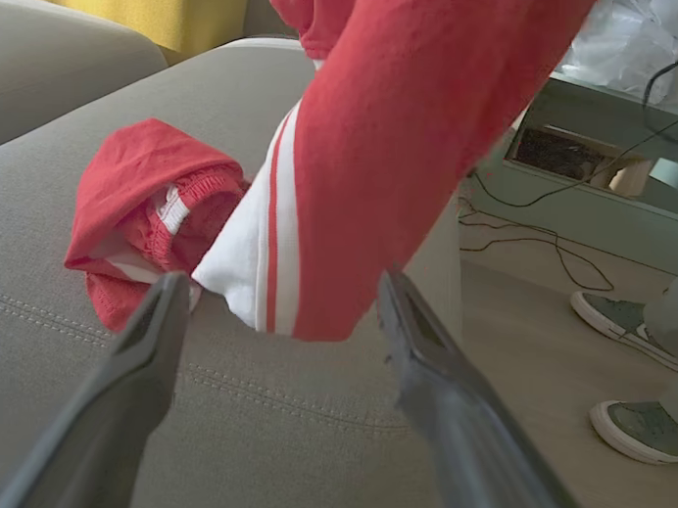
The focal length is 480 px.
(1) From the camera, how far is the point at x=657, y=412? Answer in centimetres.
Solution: About 87.1 centimetres.
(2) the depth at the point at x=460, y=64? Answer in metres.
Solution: About 0.135 metres.
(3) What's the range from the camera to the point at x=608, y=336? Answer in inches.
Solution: About 43.6 inches.
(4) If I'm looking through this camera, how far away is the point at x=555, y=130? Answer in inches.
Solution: About 52.6 inches.
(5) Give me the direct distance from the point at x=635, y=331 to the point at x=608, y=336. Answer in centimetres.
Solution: About 5.1 centimetres.
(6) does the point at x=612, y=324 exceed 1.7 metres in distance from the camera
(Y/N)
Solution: N.
